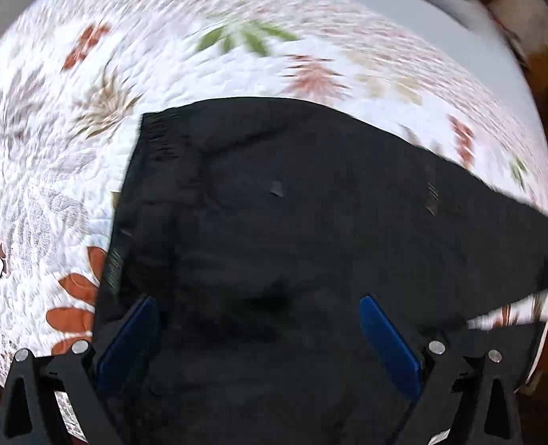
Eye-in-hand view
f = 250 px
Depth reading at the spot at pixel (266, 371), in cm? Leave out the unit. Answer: 18.8
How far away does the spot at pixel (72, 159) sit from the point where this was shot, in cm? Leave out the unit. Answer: 18.9
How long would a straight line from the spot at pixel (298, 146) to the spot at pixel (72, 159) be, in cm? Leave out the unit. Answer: 24.2
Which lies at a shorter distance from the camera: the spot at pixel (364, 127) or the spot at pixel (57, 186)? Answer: spot at pixel (57, 186)
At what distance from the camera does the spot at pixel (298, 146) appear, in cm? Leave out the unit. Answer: 23.6
